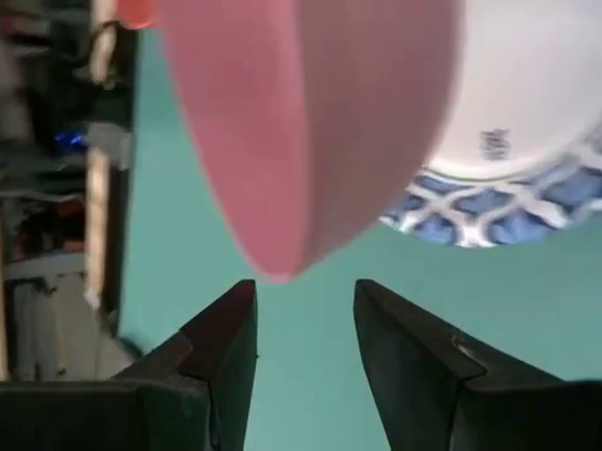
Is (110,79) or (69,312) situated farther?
(69,312)

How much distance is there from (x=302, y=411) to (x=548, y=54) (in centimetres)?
33.7

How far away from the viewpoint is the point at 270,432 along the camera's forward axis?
16.51 inches

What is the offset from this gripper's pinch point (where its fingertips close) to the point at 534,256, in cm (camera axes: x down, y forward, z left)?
(-0.3, 13.2, -13.2)

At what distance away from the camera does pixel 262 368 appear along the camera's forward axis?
417 mm

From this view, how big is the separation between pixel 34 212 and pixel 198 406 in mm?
2761

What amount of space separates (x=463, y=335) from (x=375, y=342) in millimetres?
21

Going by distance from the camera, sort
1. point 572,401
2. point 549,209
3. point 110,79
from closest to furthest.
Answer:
point 572,401, point 549,209, point 110,79

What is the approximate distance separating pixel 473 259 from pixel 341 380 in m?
0.157

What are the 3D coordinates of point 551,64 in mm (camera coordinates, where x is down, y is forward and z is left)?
(-82, 216, -126)

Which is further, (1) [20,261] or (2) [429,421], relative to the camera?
(1) [20,261]

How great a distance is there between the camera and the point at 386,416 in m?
0.086

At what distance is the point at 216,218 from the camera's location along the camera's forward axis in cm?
44.0

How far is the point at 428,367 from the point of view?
0.068 metres

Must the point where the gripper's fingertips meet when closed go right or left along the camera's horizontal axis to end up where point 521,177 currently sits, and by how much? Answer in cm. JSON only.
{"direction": "right", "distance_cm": 11.5}

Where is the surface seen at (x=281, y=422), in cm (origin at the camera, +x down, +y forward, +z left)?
(19.9, 40.5, 2.0)

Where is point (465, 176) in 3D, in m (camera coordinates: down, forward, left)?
(-0.029, 0.249, -0.097)

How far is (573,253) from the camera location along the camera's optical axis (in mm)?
230

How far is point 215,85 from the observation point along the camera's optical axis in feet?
0.652

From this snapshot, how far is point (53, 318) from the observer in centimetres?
362.3

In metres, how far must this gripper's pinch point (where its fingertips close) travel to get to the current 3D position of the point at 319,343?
0.267

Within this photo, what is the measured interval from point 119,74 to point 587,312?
22.44 inches

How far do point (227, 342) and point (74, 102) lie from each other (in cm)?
53.2

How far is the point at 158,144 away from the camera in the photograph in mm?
509

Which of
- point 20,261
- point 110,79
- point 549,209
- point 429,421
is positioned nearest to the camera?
point 429,421

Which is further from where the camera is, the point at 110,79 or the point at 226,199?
the point at 110,79

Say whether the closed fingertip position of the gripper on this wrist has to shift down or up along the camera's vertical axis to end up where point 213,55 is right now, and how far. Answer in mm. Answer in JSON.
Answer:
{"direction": "up", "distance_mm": 103}
